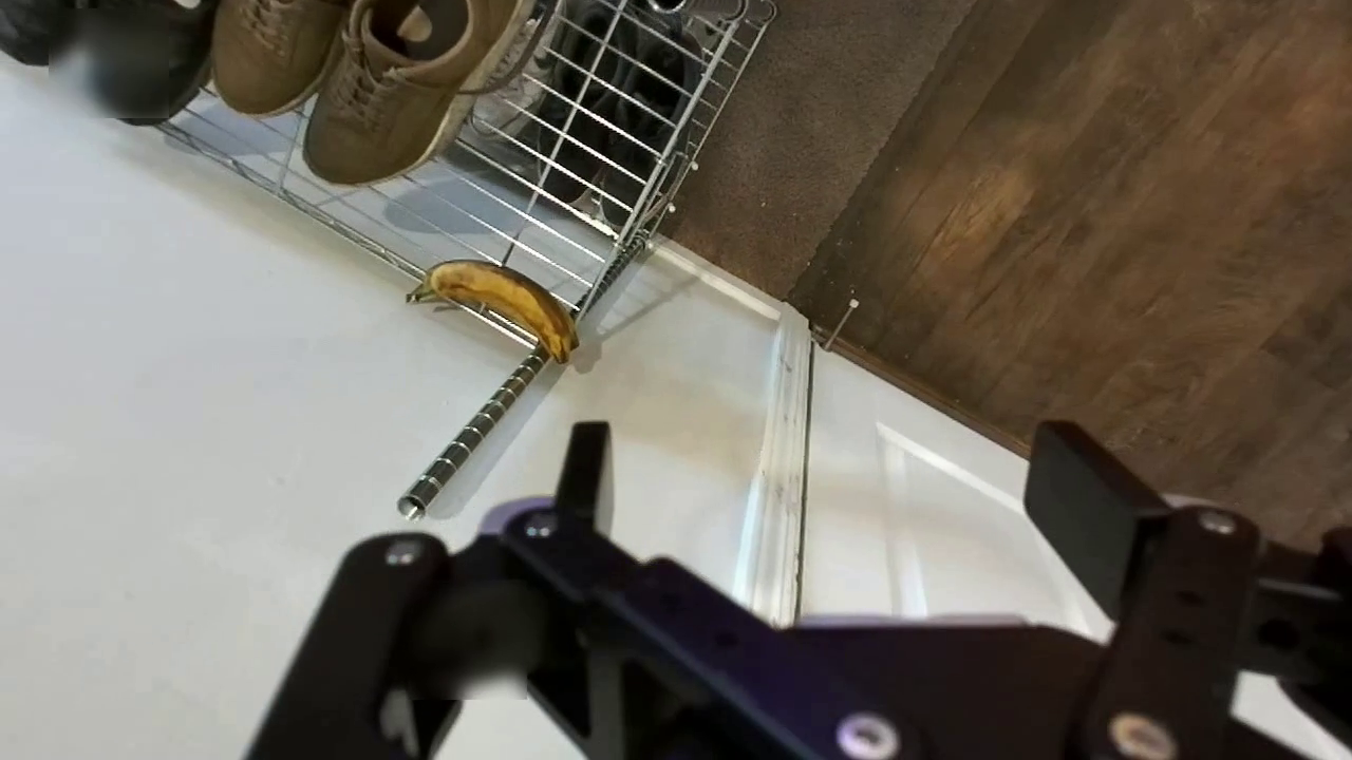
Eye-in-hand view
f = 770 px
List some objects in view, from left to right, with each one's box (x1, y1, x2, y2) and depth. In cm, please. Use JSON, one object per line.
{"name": "black shoe", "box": [77, 0, 218, 126], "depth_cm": 71.5}
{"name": "brown shoe", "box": [212, 0, 349, 117], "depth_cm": 67.2}
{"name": "brown shoe", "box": [303, 0, 533, 185], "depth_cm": 63.3}
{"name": "yellow banana", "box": [407, 260, 578, 363], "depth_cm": 74.8}
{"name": "black shoe", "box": [537, 2, 636, 204], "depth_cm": 104.6}
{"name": "black shoe", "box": [601, 28, 702, 226], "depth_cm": 103.9}
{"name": "brown doormat", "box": [664, 0, 973, 298], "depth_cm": 125.0}
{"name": "white door", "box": [801, 350, 1352, 758], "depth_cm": 102.3}

